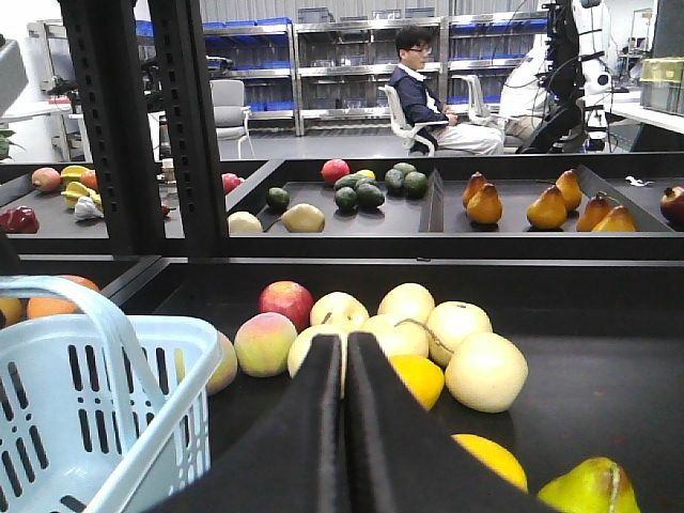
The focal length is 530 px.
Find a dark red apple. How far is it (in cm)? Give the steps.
Location: (673, 197)
Endpoints: (672, 187), (672, 221)
Apparent span = 221 − 187 = 34 px
Actual span ≈ 7.0 cm
Depth = focal length × actual span / apparent span = 530 × 7.0 / 34 = 109.1 cm
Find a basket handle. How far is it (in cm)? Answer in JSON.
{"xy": [112, 325], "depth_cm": 29.3}
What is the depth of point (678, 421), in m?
0.537
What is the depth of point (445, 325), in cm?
61.9
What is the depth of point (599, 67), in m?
2.079
